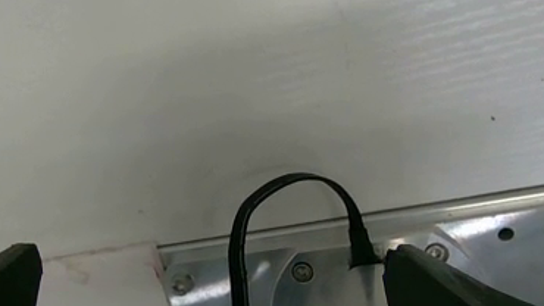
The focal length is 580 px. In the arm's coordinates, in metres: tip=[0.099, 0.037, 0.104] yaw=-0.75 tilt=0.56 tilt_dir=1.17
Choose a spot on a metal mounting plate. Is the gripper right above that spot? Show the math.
Metal mounting plate: at (538, 243)
Spot straight below the gripper: (269, 130)
Error right in the image ≈ 0.111 m
Error up in the image ≈ -0.032 m
Image right, in the arm's axes = (cos(yaw), sin(yaw)) = (cos(-0.75), sin(-0.75)) = (0.732, -0.682)
Image up, in the arm's axes = (-sin(yaw), cos(yaw)) = (0.682, 0.732)
Move = error right × image right + error up × image up = 0.111 × (0.732, -0.682) + (-0.032) × (0.682, 0.732) = (0.059, -0.099) m
Target = tip + move = (0.099, 0.037) + (0.059, -0.099) = (0.158, -0.062) m
Distance to move = √(0.059² + (-0.099)²) = 0.115 m
Lined up (within 0.02 m)? 0.115 ≥ 0.02, so no
